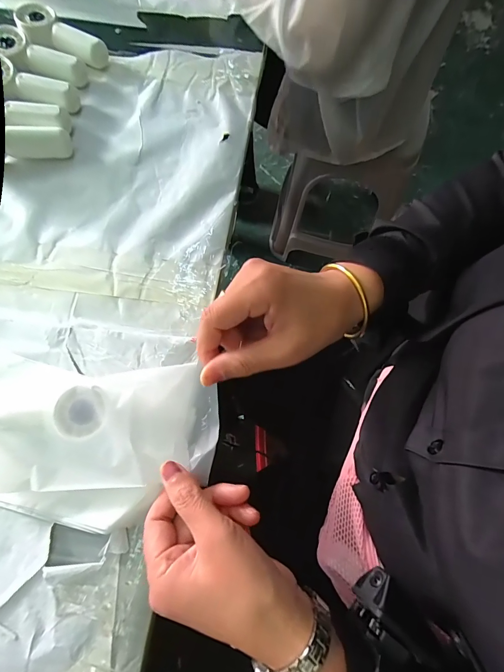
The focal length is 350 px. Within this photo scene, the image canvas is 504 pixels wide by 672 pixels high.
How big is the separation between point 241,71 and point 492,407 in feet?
1.61

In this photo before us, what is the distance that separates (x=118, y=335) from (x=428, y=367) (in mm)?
278

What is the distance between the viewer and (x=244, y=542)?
0.743ft

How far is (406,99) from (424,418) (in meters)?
0.62

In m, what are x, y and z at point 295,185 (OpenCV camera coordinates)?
(0.106, -0.371, 0.860)

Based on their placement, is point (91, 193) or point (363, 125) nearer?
point (91, 193)

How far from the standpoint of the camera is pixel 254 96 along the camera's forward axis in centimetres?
44.1

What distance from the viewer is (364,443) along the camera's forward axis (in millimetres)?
319

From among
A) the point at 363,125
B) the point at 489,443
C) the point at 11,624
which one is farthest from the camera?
the point at 363,125

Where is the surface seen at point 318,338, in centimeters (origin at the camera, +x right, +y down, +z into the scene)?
(4.9, 0.2, 26.0)

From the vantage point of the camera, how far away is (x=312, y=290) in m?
0.25

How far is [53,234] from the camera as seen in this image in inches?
14.59

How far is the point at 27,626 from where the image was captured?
0.26 m

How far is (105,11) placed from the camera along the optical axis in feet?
1.59

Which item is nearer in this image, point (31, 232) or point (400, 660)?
point (400, 660)

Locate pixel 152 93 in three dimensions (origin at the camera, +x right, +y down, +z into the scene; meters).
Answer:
(-0.124, -0.301, 0.435)

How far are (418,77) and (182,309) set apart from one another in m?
0.58

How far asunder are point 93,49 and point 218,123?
0.18 metres

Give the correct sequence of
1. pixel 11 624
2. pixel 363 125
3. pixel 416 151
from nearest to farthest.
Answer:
pixel 11 624
pixel 363 125
pixel 416 151

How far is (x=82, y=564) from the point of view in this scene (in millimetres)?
275

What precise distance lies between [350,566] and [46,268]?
408mm

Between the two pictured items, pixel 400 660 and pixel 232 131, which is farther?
pixel 232 131

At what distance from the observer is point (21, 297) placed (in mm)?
347
